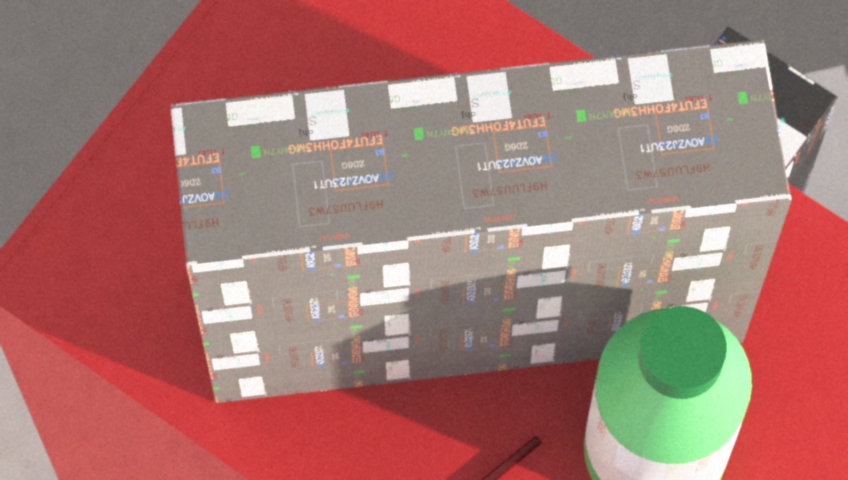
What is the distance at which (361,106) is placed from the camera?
40.80 inches

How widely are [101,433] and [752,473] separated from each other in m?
0.288

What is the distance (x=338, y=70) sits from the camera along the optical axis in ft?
3.990

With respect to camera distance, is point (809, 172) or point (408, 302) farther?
point (809, 172)

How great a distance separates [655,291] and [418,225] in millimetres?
121

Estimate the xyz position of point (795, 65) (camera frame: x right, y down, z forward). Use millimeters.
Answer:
(302, -142, 2438)

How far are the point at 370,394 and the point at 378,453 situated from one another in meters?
0.024

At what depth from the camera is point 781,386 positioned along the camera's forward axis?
3.845 ft

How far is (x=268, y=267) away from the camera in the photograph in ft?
3.366

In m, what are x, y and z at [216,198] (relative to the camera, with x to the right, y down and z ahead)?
(-0.071, -0.014, 1.025)

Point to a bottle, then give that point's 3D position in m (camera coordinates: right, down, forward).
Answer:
[667,399], at (0.085, 0.056, 1.052)

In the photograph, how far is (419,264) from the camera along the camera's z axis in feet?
3.419

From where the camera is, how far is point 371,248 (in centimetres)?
102.0

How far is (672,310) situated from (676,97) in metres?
0.074

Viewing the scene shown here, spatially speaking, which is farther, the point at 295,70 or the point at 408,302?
the point at 295,70

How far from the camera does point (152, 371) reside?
3.849ft

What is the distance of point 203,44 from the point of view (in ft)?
4.002

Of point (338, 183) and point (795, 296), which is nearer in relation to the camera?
point (338, 183)
